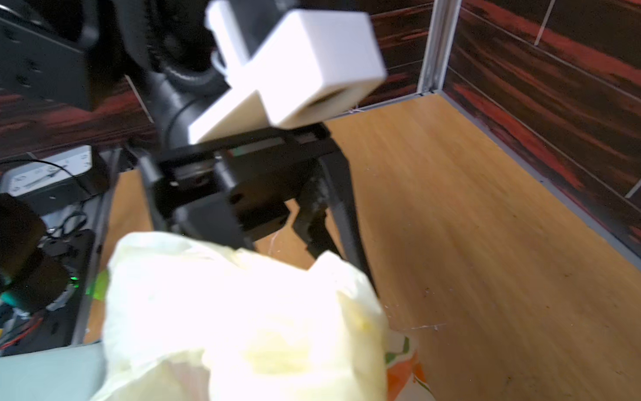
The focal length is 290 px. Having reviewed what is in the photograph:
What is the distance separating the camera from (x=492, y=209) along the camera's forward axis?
448 millimetres

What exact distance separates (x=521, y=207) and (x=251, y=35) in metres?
0.492

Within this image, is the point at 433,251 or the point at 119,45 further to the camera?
the point at 433,251

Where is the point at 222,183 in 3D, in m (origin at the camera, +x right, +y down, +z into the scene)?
(-0.044, -0.007, 0.136)

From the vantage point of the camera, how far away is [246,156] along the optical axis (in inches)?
5.67

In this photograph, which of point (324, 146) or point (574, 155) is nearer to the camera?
point (324, 146)

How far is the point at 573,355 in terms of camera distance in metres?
0.305

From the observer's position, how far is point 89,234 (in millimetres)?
473

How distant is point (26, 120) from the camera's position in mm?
550

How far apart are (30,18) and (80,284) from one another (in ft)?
1.251

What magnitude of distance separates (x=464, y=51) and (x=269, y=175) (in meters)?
0.650

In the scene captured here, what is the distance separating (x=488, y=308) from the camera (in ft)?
1.143

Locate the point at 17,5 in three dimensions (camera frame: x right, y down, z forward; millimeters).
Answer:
(-146, -87, 150)

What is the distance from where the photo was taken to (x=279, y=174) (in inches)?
5.97

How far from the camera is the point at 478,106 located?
24.55 inches

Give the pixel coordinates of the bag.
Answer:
[242, 339]

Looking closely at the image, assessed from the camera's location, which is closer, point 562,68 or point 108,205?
point 562,68

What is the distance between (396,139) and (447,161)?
0.106 meters
